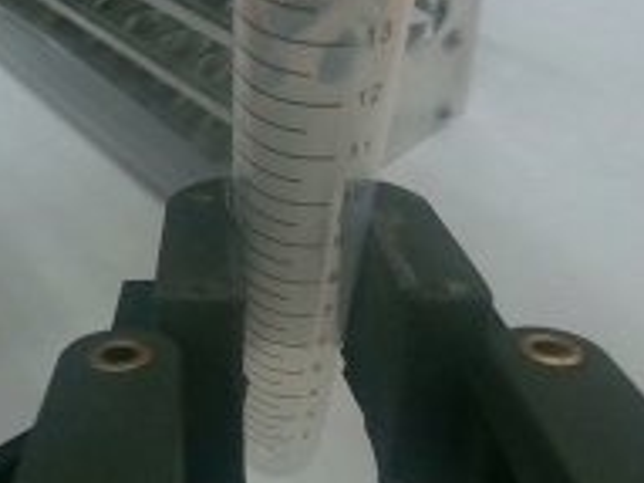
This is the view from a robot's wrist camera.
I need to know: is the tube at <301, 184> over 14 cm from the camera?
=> no
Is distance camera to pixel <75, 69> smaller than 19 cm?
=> no
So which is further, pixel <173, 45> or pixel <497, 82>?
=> pixel <497, 82>
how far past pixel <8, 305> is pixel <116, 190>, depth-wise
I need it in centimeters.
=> 3.9 cm
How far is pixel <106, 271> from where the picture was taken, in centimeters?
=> 24.4 cm
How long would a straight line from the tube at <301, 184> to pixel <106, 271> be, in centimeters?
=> 18.8 cm
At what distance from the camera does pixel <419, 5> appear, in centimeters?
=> 24.8 cm
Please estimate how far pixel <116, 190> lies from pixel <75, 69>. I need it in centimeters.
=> 9.6 cm
